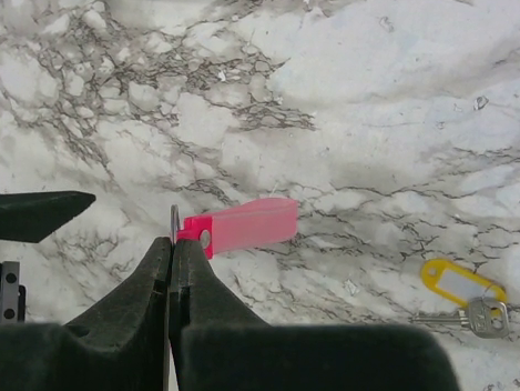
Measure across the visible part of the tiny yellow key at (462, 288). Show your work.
Real size ≈ 2.2 cm
Edge pixels: (456, 302), (470, 271)
Apparent size = √((470 - 456)² + (302 - 271)²) = 34 px
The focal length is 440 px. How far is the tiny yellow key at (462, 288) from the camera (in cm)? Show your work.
Depth = focal length · real size / apparent size = 440 · 2.2 / 34 = 28.5 cm
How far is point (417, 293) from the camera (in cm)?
28.6
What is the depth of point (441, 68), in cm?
27.6
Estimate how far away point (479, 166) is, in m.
0.266
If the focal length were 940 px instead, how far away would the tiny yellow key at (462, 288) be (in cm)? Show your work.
Depth = focal length · real size / apparent size = 940 · 2.2 / 34 = 60.8 cm
